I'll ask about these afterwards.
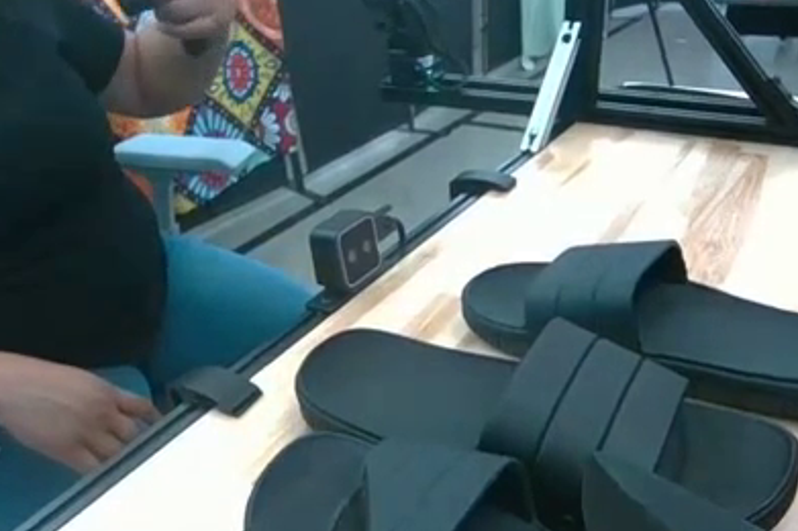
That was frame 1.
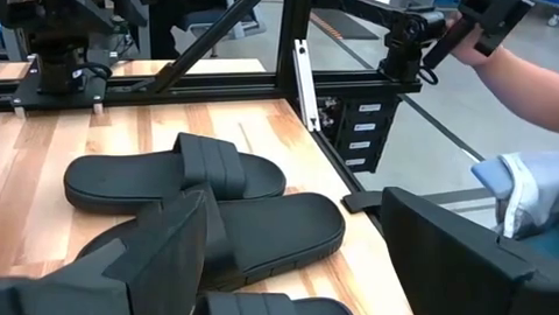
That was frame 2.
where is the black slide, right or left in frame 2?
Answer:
Left.
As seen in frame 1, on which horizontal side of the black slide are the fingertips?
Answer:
Left.
